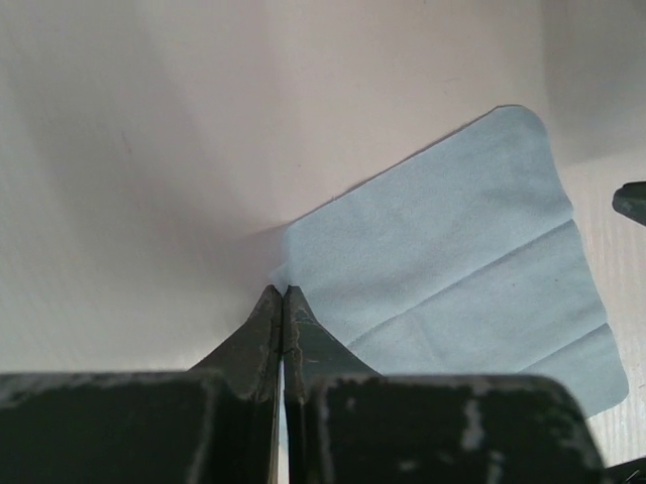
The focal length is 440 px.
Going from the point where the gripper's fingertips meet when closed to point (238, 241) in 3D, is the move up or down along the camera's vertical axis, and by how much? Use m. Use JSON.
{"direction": "up", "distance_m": 0.019}

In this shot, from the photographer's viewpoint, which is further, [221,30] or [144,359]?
[144,359]

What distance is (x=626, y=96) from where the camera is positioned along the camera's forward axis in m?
0.155

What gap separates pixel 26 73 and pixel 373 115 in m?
0.105

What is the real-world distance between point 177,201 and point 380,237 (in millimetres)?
69

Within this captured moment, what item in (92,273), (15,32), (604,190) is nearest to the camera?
(15,32)

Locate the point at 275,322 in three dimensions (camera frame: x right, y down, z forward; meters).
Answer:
(-0.012, 0.020, 0.107)

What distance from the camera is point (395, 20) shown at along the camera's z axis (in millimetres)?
135

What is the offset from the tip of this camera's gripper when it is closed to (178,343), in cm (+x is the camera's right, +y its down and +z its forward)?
(-3.8, 1.8, 0.3)

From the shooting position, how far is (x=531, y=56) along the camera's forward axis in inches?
5.72

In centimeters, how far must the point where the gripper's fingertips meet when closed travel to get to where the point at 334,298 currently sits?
2.0

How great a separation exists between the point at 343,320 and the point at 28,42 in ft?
0.433

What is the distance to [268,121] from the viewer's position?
5.35 inches

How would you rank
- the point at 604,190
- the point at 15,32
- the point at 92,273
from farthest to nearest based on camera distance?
1. the point at 604,190
2. the point at 92,273
3. the point at 15,32

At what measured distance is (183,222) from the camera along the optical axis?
14.0 cm

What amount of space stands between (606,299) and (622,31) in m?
0.096

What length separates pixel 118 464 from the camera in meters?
0.029

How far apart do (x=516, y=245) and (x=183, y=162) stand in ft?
0.395

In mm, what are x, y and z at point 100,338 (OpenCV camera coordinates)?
(-78, 34, 146)

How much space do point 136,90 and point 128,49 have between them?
0.037ft

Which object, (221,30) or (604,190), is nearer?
(221,30)

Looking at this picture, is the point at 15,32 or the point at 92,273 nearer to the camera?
the point at 15,32

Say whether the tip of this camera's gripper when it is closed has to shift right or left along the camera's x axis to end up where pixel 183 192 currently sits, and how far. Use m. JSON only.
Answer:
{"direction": "left", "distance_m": 0.031}

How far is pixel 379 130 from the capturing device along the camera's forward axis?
143 mm

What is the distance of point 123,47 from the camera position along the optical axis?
0.403 ft

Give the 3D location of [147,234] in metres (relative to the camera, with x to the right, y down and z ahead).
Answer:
(-0.058, -0.002, 0.139)

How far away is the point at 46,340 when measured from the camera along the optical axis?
14.3 cm
